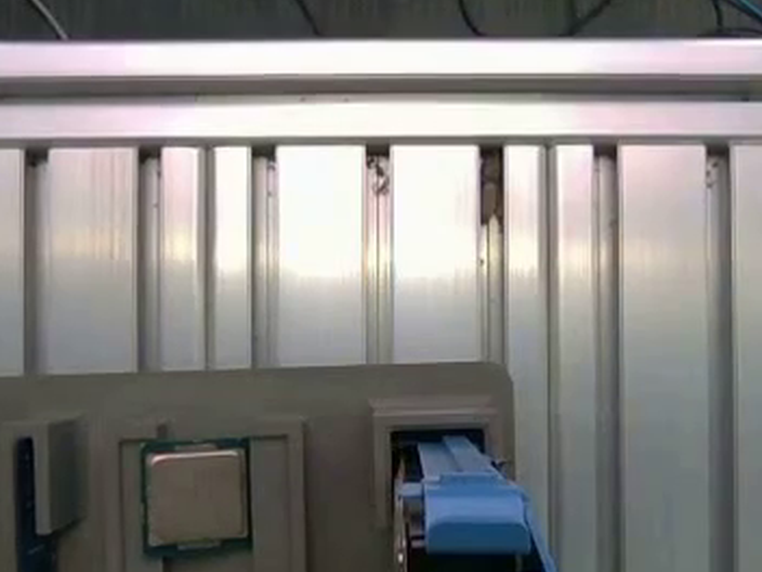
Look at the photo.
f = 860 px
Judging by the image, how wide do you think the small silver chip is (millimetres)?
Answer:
approximately 32 mm
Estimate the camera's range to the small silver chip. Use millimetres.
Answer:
approximately 280 mm
